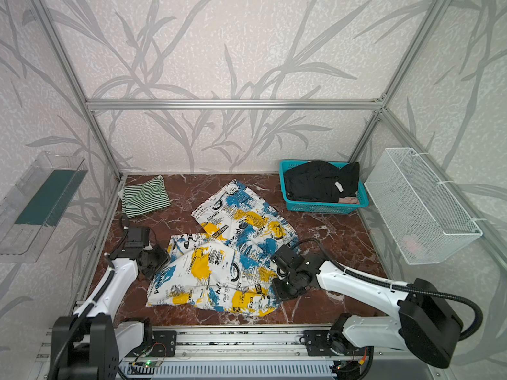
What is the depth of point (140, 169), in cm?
126.6
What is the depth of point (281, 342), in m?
0.765
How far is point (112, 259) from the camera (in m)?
0.593
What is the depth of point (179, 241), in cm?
97.7
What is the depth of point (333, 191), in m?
1.036
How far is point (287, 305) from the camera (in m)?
0.832
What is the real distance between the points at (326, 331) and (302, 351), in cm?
10.2
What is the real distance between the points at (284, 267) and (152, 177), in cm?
81.5
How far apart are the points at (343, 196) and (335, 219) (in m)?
0.108
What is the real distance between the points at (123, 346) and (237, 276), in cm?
45.6
